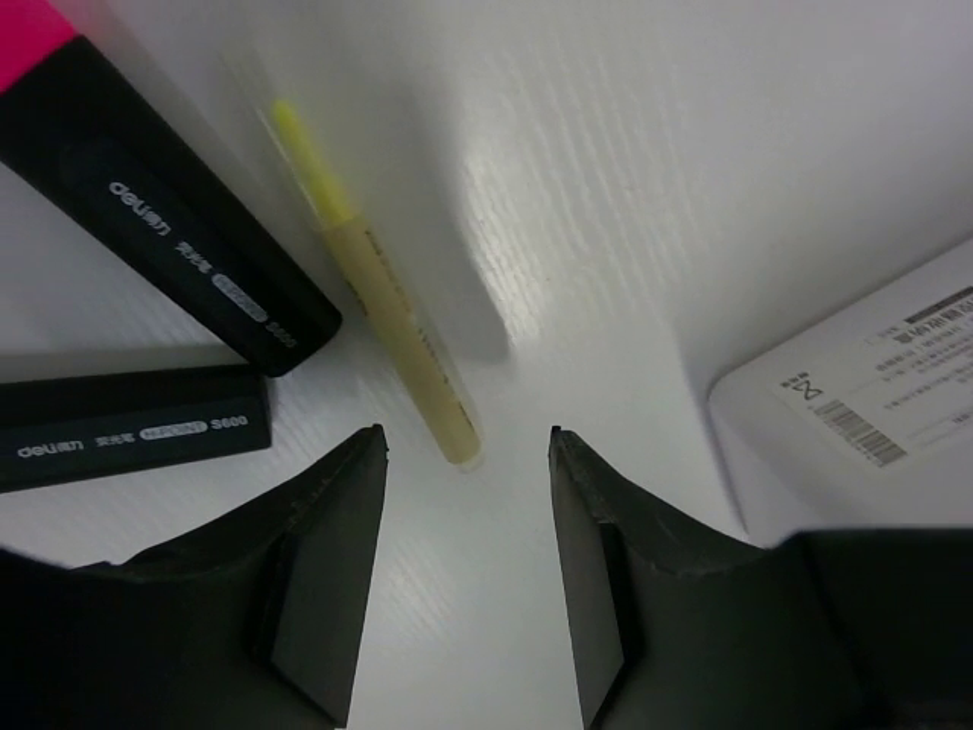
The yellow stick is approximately 11mm in width.
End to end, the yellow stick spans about 108mm.
